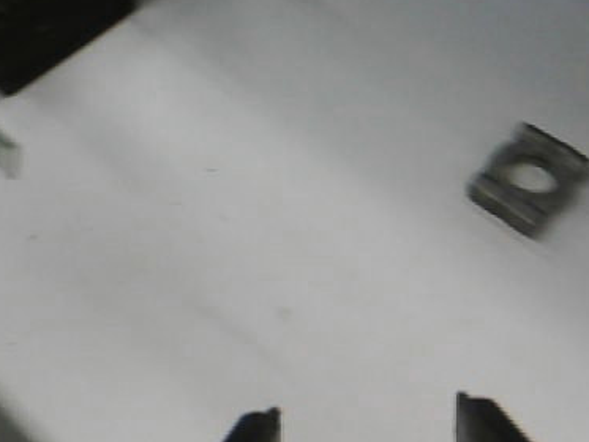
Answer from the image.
In this image, the depth of the spot at column 111, row 194 is roughly 39.7 centimeters.
The depth at the spot at column 45, row 117 is 42.9 centimeters.
The distance separating the spot at column 119, row 237 and the spot at column 111, row 194 is roughly 2.6 centimeters.
Relative to the camera, the spot at column 187, row 134 sits at a depth of 41.5 centimeters.
The depth at the spot at column 226, row 24 is 45.7 centimeters.
